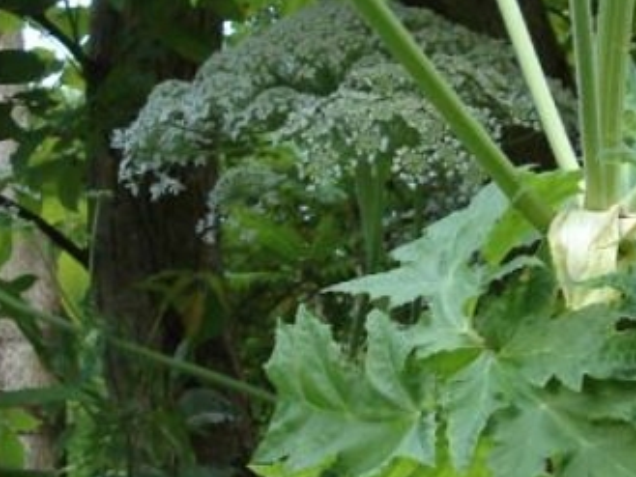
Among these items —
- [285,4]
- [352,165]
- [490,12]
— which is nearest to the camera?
[352,165]

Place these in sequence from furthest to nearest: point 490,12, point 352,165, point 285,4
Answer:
1. point 285,4
2. point 490,12
3. point 352,165

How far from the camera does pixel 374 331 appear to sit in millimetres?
1015

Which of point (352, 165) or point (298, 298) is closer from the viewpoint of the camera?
point (352, 165)

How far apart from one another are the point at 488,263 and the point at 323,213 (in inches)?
51.6

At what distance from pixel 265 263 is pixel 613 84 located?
1758 millimetres

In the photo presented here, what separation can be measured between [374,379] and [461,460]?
95 mm

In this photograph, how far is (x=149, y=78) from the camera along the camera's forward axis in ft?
8.10

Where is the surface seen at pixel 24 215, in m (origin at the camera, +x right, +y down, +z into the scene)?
(-0.38, -0.03, 2.63)

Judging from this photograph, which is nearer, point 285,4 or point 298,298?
point 298,298

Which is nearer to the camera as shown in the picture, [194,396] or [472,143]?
[472,143]

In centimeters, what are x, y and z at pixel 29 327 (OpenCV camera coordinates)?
(-30, 9, 212)

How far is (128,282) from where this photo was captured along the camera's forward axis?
2.63 meters

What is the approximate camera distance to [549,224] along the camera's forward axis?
41.4 inches

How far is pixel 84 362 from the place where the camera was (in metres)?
2.23

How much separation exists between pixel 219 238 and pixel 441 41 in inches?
23.5

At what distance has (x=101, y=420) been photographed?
7.26 feet

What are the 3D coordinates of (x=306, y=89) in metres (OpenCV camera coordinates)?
(-0.01, -0.15, 2.04)

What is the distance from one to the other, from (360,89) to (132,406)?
487 mm

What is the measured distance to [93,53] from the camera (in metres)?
2.73

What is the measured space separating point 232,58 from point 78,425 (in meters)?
0.66

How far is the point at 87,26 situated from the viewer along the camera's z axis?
3059mm

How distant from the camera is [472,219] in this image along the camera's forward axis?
1.10 m
